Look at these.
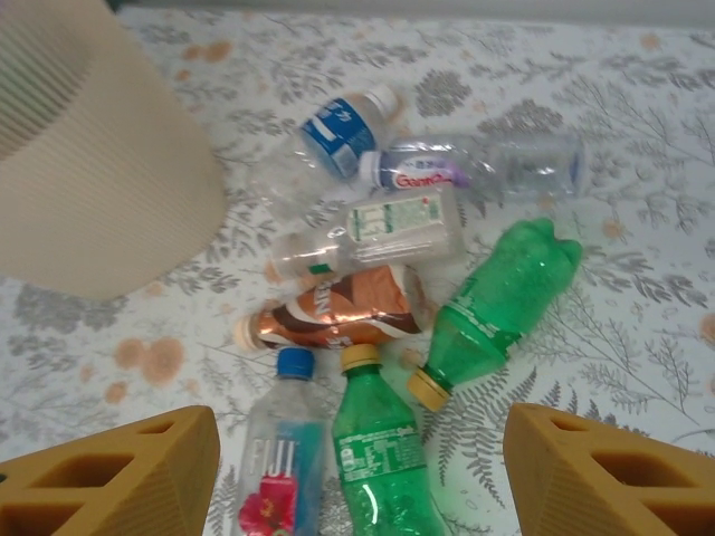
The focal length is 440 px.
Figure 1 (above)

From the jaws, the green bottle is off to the right as seen in the photo.
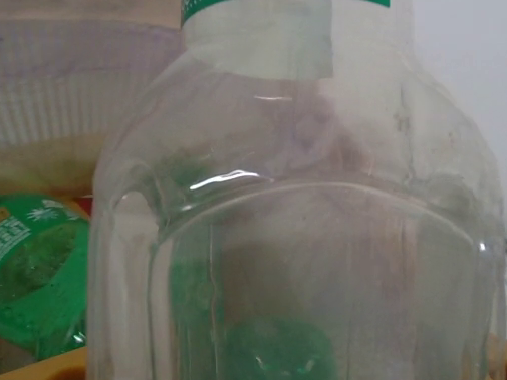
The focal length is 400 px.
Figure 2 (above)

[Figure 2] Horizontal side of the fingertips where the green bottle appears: left
